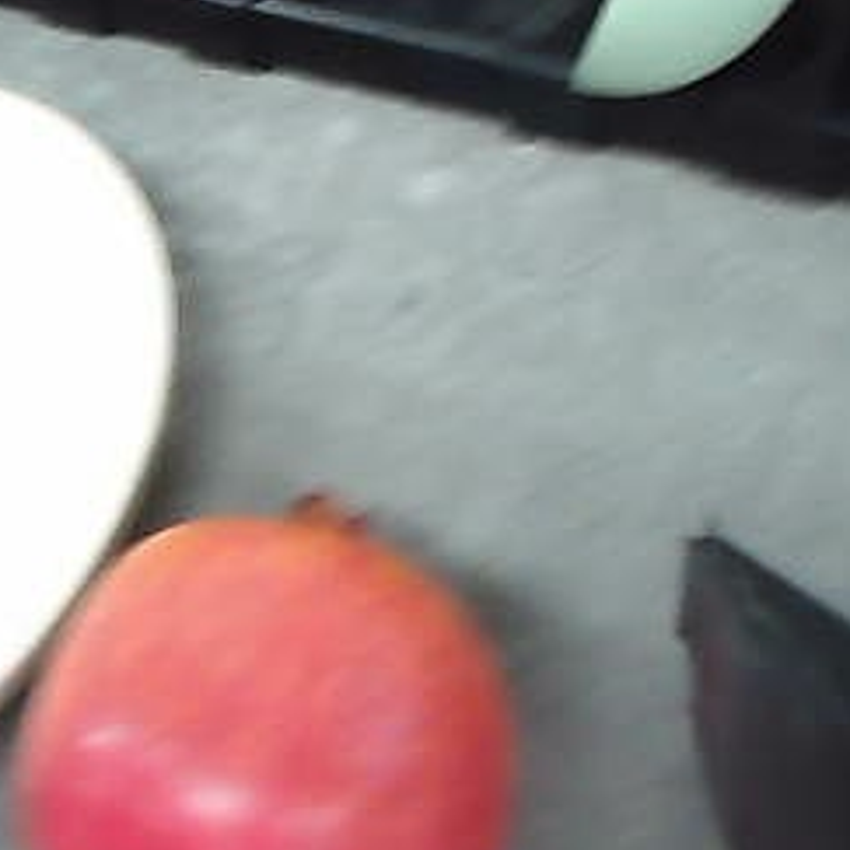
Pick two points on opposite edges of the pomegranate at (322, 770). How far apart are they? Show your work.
Real span ≈ 7.7 cm
Edge pixels: (17, 820), (514, 740)
Span in pixels = √((514 − 17)² + (820 − 740)²) = 503 px
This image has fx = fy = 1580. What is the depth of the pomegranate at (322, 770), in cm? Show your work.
Depth = focal length × real span / span in pixels = 1580 × 7.7 / 503 = 24.2 cm
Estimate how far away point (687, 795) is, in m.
0.271
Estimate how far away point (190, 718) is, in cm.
22.7
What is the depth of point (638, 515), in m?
0.304
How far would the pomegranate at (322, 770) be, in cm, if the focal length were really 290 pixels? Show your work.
Depth = focal length × real span / span in pixels = 290 × 7.7 / 503 = 4.4 cm
